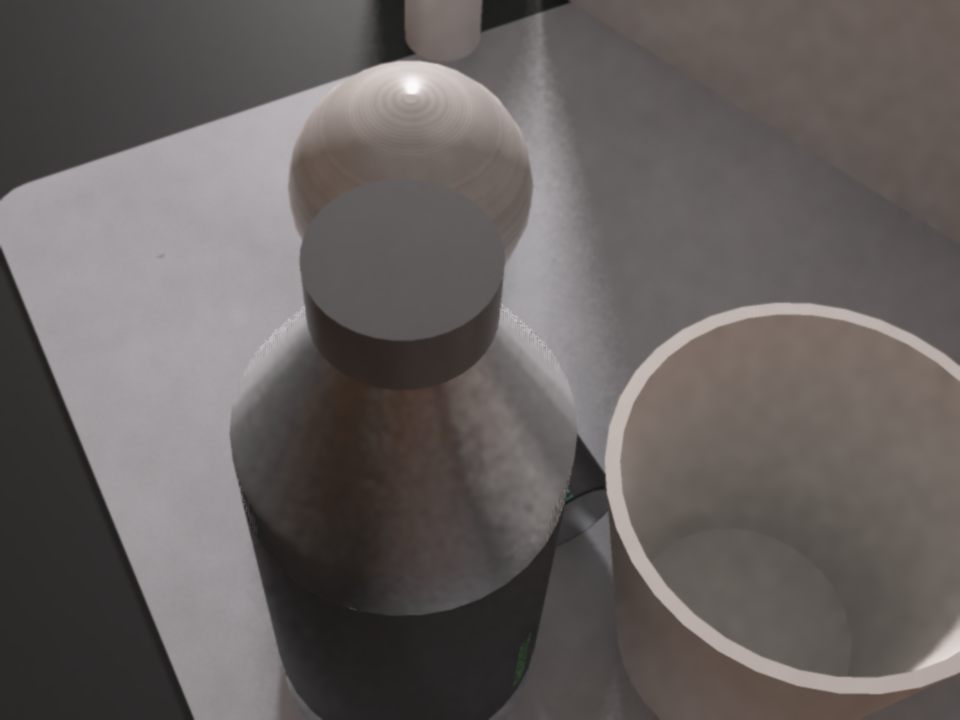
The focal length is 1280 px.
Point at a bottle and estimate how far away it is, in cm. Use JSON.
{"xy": [404, 464], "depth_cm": 19.9}
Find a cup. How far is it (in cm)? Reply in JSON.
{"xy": [786, 517], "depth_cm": 32.2}
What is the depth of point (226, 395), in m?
0.350
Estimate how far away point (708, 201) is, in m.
0.397
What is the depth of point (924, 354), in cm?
26.9
